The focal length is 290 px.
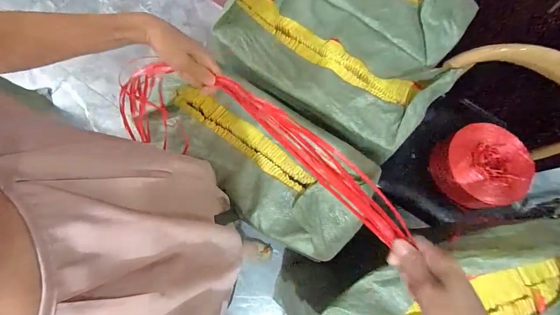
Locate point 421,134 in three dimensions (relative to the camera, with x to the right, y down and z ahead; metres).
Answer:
(0.478, -0.078, 0.994)

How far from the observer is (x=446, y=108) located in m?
0.954

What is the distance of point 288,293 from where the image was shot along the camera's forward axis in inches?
47.86

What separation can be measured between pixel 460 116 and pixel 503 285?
523 millimetres

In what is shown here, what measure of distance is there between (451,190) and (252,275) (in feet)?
2.809

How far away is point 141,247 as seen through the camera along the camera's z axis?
22.7cm

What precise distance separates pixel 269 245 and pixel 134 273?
112.3 centimetres

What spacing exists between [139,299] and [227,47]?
0.610m

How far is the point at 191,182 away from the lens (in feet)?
1.121

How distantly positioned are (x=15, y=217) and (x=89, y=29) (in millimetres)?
316

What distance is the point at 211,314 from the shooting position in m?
0.432

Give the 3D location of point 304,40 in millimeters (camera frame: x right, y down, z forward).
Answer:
(59, -278, 700)

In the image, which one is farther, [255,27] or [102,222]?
[255,27]

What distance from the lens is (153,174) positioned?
0.265 m

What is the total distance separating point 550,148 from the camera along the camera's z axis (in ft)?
2.974

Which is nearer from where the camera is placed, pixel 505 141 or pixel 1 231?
pixel 1 231

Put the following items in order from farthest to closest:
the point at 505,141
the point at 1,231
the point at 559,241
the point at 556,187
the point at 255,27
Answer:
1. the point at 556,187
2. the point at 505,141
3. the point at 255,27
4. the point at 559,241
5. the point at 1,231

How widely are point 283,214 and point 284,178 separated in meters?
0.079

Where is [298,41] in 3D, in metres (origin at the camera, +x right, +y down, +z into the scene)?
(0.045, -0.278, 0.703)

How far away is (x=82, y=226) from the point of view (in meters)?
0.188

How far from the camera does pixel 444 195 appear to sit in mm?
944

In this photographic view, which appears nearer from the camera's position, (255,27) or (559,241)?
(559,241)

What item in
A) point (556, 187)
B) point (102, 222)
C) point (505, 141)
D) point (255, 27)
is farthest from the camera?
point (556, 187)
